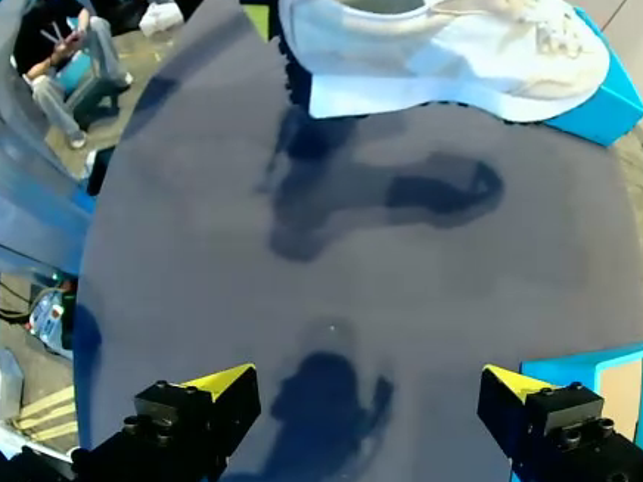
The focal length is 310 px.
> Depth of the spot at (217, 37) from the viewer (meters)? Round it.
0.52 m
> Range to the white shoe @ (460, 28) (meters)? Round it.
0.14 m
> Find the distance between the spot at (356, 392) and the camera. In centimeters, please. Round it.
32 cm
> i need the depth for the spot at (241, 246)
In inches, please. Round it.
15 in
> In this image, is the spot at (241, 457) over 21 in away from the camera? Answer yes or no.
no
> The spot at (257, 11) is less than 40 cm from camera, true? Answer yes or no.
yes
